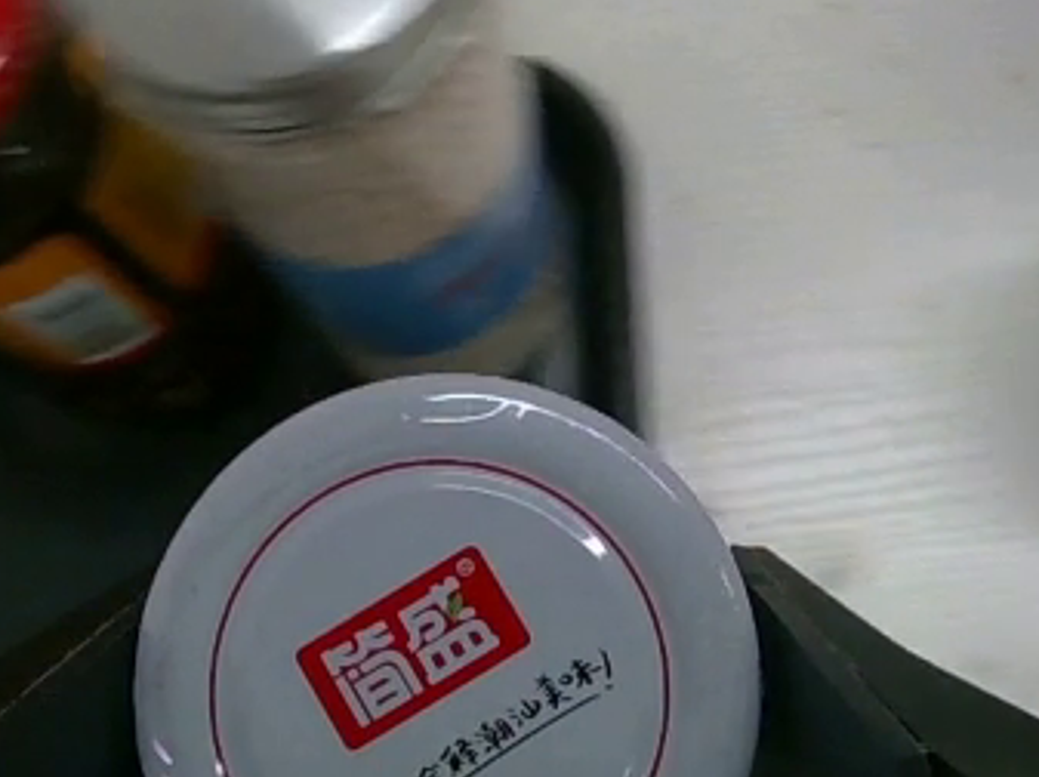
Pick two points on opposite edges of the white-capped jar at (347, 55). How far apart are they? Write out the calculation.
Physical size: about 5.3 cm
Edges: (124, 103), (494, 24)
Size in the image = sqrt((494 - 124)^2 + (103 - 24)^2) = 378 px
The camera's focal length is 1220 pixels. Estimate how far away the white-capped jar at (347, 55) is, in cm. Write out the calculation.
Distance = focal length * physical size / size in the image = 1220 * 5.3 / 378 = 17.1 cm
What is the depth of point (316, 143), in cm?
17.0
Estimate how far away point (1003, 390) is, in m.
0.28
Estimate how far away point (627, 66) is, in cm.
31.3
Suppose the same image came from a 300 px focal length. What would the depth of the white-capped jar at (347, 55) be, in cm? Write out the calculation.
Distance = focal length * physical size / size in the image = 300 * 5.3 / 378 = 4.2 cm
